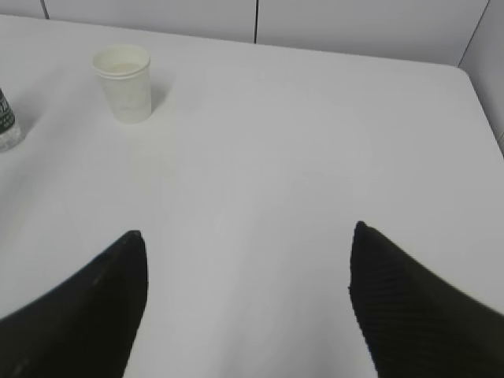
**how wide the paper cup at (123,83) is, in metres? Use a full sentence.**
In reality, the paper cup at (123,83) is 0.059 metres wide.

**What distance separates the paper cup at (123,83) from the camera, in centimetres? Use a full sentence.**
The z-distance from the camera to the paper cup at (123,83) is 45.9 centimetres.

